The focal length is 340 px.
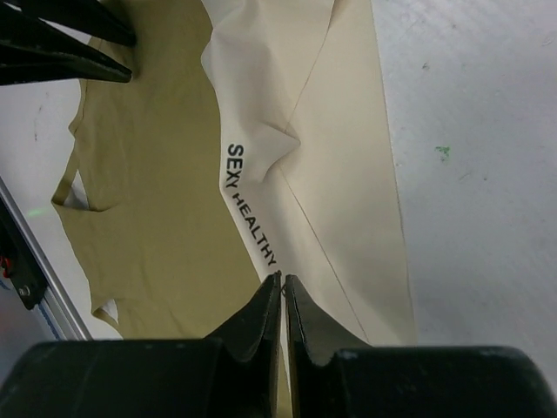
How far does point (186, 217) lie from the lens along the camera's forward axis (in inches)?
8.89

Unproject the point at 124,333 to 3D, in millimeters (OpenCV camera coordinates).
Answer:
(-151, 111, 317)

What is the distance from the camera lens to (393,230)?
15.1cm

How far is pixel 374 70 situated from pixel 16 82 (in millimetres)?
197

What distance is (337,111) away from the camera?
0.153m

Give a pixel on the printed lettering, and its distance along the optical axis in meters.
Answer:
(251, 218), 0.166 meters

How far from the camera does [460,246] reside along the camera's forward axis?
0.453ft

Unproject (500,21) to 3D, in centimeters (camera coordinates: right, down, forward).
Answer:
(7.3, -6.5, 11.4)

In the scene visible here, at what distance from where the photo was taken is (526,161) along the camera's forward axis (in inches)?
4.71

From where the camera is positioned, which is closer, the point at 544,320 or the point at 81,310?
the point at 544,320

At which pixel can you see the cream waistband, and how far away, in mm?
(348, 174), 157 mm

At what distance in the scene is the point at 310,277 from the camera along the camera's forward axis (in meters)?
0.182

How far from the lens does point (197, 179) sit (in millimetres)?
211

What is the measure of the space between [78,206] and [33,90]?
0.112 meters

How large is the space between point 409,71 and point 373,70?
1.5cm

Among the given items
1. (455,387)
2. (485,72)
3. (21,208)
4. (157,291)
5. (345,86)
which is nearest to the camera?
(455,387)

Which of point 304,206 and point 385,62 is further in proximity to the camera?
point 304,206

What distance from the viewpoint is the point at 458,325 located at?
147 mm

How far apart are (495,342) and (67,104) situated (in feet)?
1.099
